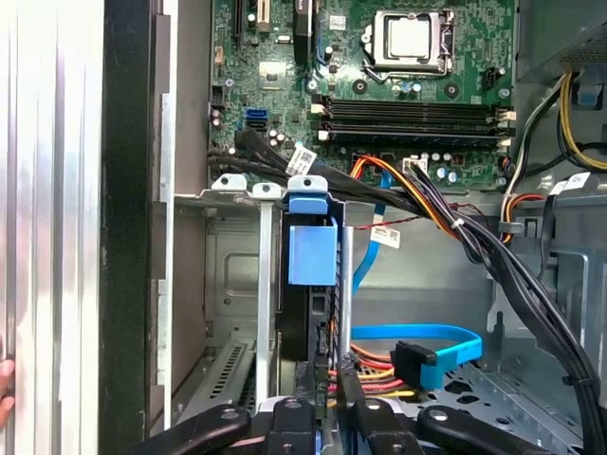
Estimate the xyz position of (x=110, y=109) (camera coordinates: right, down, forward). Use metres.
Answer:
(-0.075, -0.048, 0.145)

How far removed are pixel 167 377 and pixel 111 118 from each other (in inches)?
4.21

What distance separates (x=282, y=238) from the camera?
0.556 feet

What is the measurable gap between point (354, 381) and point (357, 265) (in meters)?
0.186

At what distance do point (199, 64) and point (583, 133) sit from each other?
1.047 feet

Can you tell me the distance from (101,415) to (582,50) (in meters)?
0.357

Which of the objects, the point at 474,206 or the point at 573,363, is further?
the point at 474,206

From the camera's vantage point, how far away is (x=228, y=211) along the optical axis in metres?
0.315

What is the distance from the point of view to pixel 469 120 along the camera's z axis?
0.974 feet

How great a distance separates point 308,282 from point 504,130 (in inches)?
8.78

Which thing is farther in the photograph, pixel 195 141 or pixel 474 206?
pixel 474 206

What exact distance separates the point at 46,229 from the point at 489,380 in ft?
1.233

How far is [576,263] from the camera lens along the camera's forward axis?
0.949 ft

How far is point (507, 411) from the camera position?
0.779 ft

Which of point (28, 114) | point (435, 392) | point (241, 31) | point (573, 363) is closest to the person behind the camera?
point (573, 363)

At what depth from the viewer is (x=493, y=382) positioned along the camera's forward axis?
287 millimetres

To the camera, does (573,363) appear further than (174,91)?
Yes

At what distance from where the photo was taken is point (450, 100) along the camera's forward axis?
11.92 inches

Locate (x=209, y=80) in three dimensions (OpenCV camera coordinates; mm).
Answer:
(-75, -123, 300)

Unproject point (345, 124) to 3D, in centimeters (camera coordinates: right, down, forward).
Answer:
(3.4, -8.6, 29.7)

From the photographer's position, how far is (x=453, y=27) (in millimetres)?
299

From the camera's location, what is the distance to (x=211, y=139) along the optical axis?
299 mm

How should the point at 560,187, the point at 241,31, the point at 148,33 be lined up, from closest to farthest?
1. the point at 148,33
2. the point at 560,187
3. the point at 241,31
